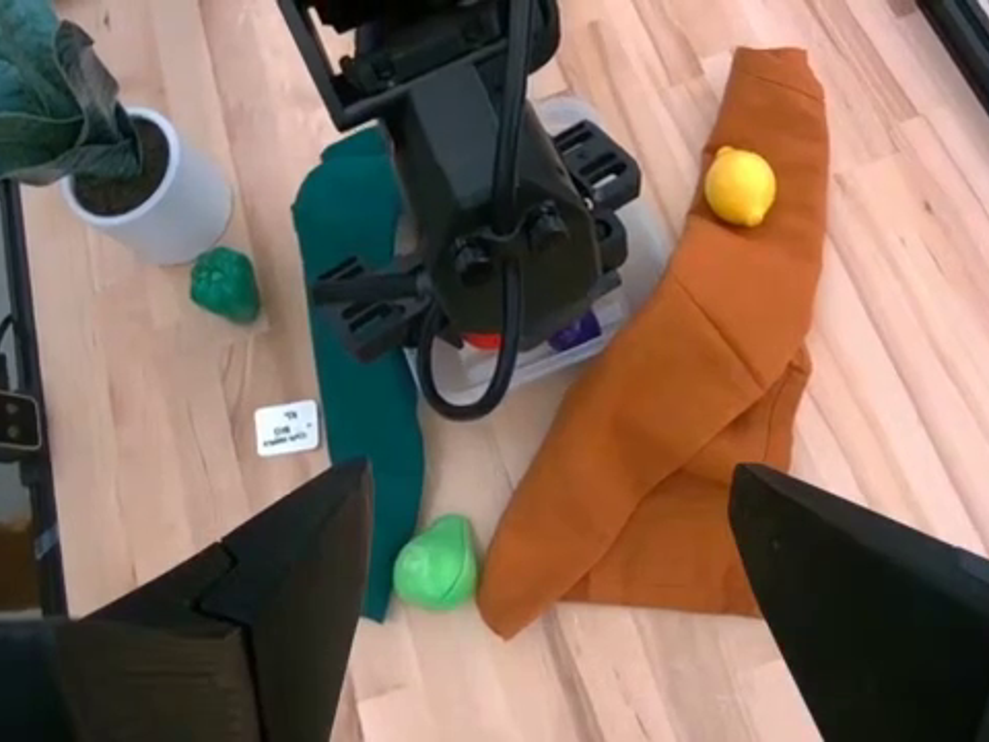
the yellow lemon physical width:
44 mm.
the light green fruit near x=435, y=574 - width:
48 mm.
